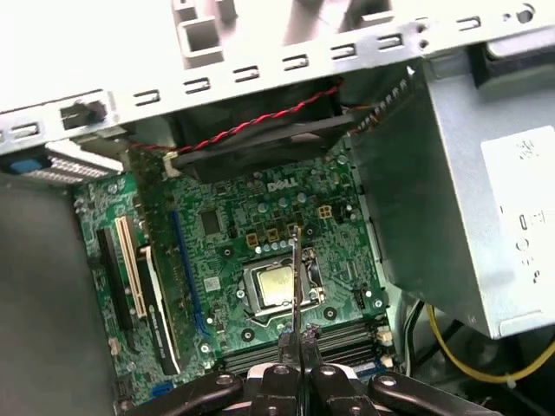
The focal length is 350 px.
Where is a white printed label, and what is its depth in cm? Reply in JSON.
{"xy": [519, 159], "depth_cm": 16.7}
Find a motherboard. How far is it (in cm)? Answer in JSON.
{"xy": [192, 263], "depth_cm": 30.3}
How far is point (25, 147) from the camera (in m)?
0.146
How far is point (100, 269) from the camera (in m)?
0.298
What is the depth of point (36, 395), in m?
0.213
